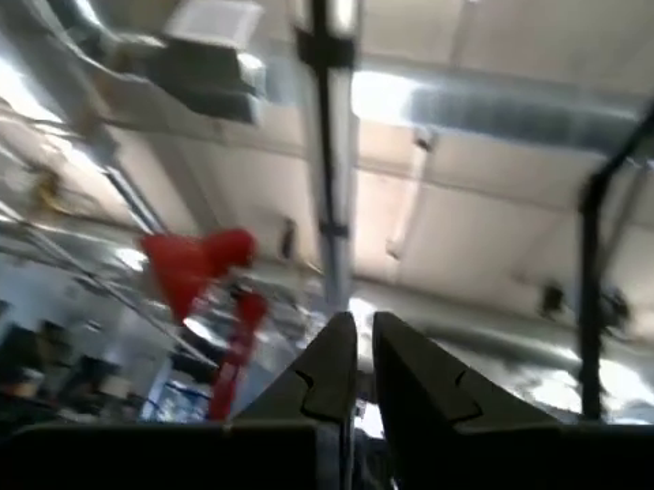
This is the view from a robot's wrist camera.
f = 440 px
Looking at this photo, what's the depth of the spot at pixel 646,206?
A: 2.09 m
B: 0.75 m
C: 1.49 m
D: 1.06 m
A
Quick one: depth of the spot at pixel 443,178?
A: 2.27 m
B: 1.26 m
A
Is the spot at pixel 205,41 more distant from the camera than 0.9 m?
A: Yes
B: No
A
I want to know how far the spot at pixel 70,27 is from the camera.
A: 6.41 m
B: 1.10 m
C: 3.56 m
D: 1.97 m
D
